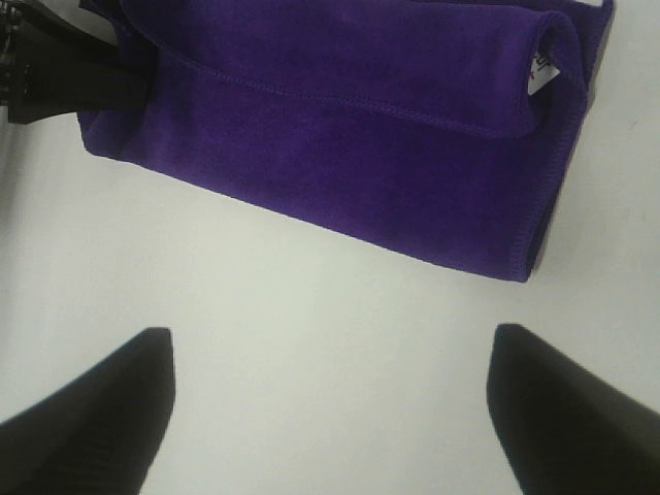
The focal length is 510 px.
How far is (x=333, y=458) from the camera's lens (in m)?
0.326

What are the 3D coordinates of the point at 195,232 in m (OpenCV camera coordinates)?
(-0.094, 0.002, 0.359)

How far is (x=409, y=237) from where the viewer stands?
0.896 ft

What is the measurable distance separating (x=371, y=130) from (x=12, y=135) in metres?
0.322

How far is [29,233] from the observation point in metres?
0.427

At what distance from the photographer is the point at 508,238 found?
25.4cm

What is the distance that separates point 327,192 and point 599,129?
0.465ft

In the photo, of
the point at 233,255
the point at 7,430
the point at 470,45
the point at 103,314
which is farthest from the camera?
the point at 103,314

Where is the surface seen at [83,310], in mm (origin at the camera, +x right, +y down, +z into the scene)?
(-194, 64, 408)

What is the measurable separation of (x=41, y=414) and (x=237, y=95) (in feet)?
0.847

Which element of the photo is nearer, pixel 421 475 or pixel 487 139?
pixel 487 139

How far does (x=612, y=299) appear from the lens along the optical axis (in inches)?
10.20

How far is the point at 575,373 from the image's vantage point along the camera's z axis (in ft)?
0.309

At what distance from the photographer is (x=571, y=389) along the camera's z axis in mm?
88

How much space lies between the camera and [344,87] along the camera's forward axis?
0.914 ft

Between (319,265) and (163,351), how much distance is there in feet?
0.694

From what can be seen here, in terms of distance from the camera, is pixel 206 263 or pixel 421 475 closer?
pixel 421 475

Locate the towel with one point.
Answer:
[339, 134]
